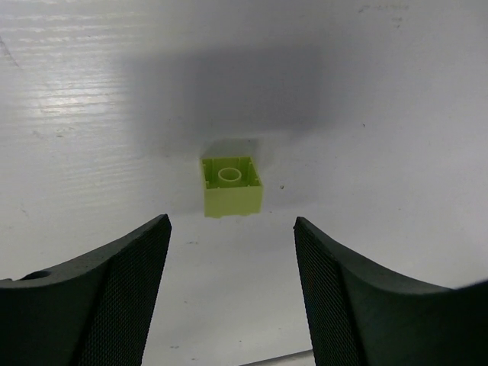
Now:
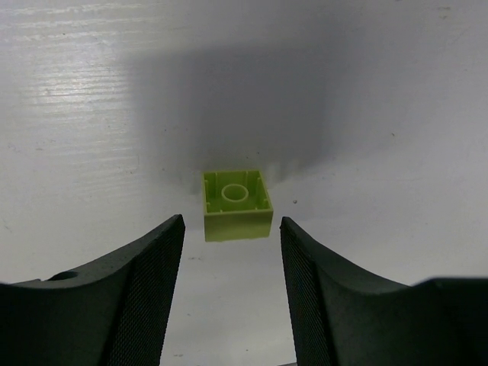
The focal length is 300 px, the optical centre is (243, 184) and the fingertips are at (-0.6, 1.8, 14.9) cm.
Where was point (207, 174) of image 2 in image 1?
[205, 160]
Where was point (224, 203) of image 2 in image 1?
[221, 182]
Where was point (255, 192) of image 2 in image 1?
[247, 173]
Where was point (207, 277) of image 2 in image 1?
[203, 263]
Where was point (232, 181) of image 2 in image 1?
[227, 165]
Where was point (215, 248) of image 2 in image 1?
[211, 231]
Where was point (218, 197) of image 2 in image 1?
[215, 178]
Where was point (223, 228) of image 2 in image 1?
[220, 204]
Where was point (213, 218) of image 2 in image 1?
[211, 194]
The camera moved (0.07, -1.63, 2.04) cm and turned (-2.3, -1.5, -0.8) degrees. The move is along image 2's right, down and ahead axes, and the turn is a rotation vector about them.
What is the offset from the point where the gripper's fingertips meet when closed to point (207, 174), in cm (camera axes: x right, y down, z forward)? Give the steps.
Same point in image 1: (205, 160)
Lens distortion: small
With the camera's turn undone = (205, 160) rotated by (2.3, 1.5, 0.8) degrees = (213, 147)
Disparity in y = 147 - 174 = -27 px
Pixels from centre = 147 - 184 = -37 px
Depth = (focal length * move down - pixels from centre * move ahead) / disparity = (300 * (-1.63) - (-37) * 2.04) / (-27) = (-489 - (-75.48)) / (-27) = -413.52 / (-27) = 15.3 cm
Right of the camera = (x - centre x) * depth / focal length = (207 - 243) * 15.3 / 300 = -1.8 cm
Down from the camera = (y - centre y) * depth / focal length = (174 - 184) * 15.3 / 300 = -0.5 cm
Offset = (right, down, depth) - fingertips = (-1.8, -0.5, 15.3) - (-0.6, 1.8, 14.9) = (-1.2, -2.3, 0.4) cm
If I closed now, would that point be between the fingertips? no
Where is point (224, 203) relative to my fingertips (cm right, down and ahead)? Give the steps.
Same point in image 1: (221, 182)
Lens distortion: small
With the camera's turn undone = (221, 182) rotated by (2.3, 1.5, 0.8) degrees = (229, 170)
Disparity in y = 170 - 203 = -33 px
Pixels from centre = 170 - 184 = -14 px
Depth = (focal length * move down - pixels from centre * move ahead) / disparity = (300 * (-1.63) - (-14) * 2.04) / (-33) = (-489 - (-28.56)) / (-33) = -460.44 / (-33) = 14.0 cm
Right of the camera = (x - centre x) * depth / focal length = (224 - 243) * 14.0 / 300 = -0.9 cm
Down from the camera = (y - centre y) * depth / focal length = (203 - 184) * 14.0 / 300 = 0.9 cm
Offset = (right, down, depth) - fingertips = (-0.9, 0.9, 14.0) - (-0.6, 1.8, 14.9) = (-0.3, -0.9, -0.9) cm
If I closed now, would that point be between the fingertips? maybe
